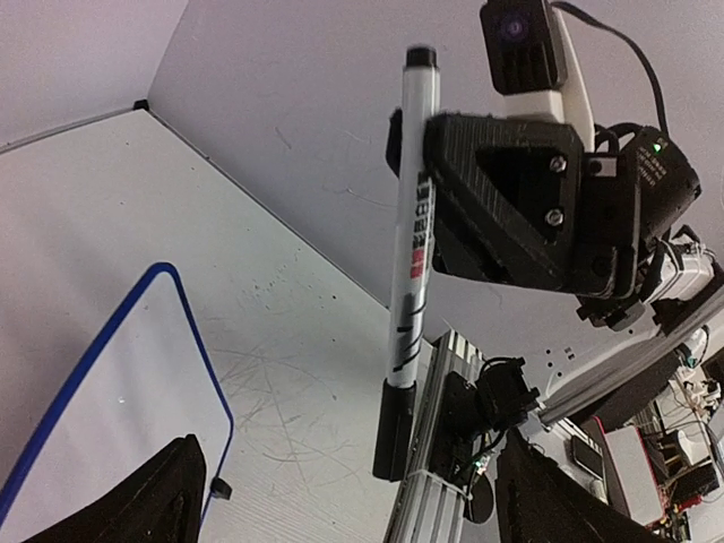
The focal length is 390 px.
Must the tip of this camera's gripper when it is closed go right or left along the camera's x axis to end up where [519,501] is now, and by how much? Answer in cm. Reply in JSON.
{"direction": "right", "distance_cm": 3.9}

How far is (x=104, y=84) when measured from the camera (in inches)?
20.25

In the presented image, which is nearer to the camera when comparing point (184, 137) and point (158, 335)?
point (158, 335)

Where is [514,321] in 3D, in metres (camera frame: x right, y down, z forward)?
(0.291, 0.103, 0.647)

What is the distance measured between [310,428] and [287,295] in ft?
0.644

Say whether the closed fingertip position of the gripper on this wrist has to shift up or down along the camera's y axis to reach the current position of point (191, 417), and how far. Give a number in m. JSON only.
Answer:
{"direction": "down", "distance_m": 0.064}

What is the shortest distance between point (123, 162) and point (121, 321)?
44.8 centimetres

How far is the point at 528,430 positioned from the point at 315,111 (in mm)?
706

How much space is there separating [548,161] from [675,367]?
60.54 inches

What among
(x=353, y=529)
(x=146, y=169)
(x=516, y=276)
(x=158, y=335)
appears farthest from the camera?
(x=146, y=169)

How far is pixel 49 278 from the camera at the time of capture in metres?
0.333

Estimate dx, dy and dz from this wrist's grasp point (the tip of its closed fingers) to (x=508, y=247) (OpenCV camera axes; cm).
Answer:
(5.2, -5.8, 2.8)

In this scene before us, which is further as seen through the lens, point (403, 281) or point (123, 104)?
point (123, 104)

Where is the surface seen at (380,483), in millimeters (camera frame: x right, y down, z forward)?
(35, 269, 421)

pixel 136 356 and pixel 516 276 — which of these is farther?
pixel 136 356

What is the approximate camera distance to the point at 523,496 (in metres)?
0.071

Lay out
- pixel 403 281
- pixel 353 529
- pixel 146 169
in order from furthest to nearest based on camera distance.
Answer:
pixel 146 169 > pixel 353 529 > pixel 403 281

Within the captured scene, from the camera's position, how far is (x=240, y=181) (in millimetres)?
648

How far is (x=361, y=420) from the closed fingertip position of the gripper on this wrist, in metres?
0.409

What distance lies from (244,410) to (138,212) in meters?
0.301

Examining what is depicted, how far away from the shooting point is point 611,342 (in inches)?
16.89

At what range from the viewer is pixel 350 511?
37.3cm

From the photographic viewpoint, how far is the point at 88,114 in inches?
20.86

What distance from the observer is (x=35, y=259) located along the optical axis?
0.333 metres

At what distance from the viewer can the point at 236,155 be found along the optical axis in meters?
0.651

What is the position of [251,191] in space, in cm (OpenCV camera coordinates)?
(-17.6, -12.7, 65.0)

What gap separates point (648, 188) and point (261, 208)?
0.571 metres
